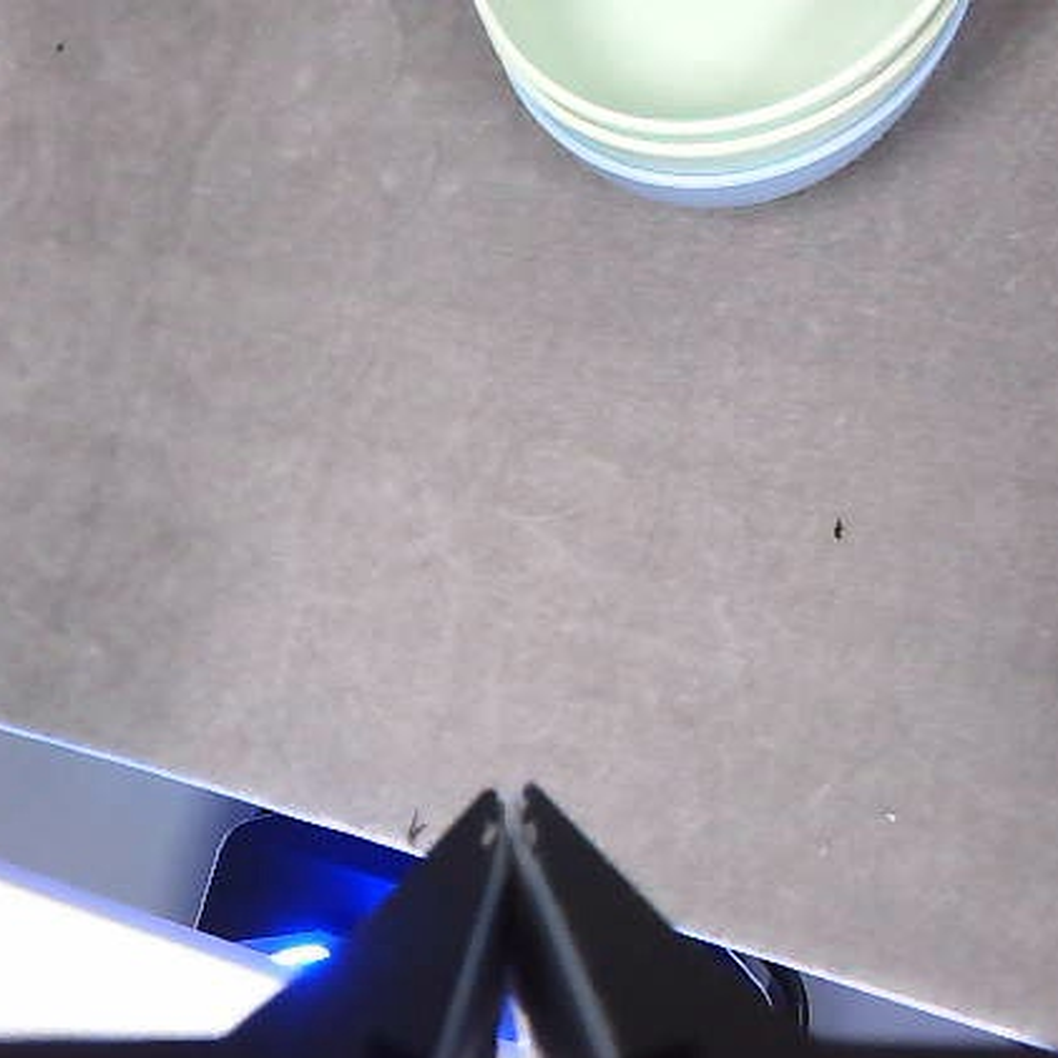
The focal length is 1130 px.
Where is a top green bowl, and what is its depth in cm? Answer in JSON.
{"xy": [674, 69], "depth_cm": 37.2}
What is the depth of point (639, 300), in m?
0.368
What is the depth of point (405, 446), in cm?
38.3
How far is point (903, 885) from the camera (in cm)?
32.8
